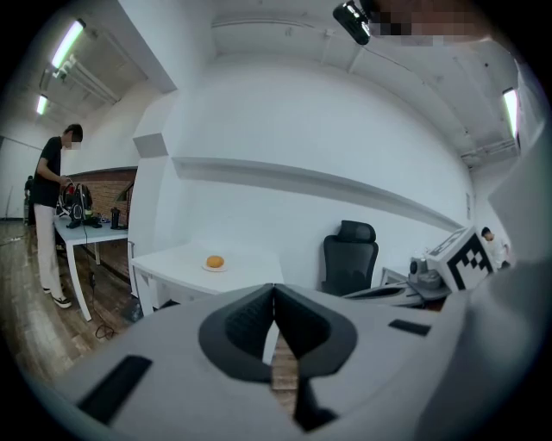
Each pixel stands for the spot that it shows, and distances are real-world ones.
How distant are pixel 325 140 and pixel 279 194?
23.42 inches

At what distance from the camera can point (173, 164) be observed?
92.8cm

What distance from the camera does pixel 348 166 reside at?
94.5 centimetres

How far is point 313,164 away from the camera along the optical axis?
0.93 m

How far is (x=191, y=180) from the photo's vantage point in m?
1.04

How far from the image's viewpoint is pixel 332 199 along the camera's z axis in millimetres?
1110

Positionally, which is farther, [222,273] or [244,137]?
[244,137]

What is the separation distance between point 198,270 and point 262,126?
3.623ft

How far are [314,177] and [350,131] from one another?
0.56m

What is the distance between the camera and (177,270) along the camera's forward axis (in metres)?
0.52

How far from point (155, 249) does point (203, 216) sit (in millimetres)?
517

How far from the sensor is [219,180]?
3.452ft

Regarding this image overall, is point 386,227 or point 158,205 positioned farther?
point 386,227

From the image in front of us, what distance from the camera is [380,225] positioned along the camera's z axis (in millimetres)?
1143

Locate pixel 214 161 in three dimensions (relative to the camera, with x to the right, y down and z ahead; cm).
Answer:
(-50.9, -48.6, 96.7)

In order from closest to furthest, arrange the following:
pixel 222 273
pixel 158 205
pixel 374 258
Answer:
pixel 222 273 < pixel 158 205 < pixel 374 258

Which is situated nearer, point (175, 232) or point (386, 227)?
point (175, 232)

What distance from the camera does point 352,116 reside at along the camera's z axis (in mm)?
934

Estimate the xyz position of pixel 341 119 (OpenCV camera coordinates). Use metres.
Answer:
(0.591, -0.915, 0.931)

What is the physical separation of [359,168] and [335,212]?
0.44 meters

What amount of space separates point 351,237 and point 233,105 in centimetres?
154.0

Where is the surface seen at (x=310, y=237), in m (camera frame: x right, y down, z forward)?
(0.296, 0.151, 1.097)

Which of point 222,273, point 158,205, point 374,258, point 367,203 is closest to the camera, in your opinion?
point 222,273
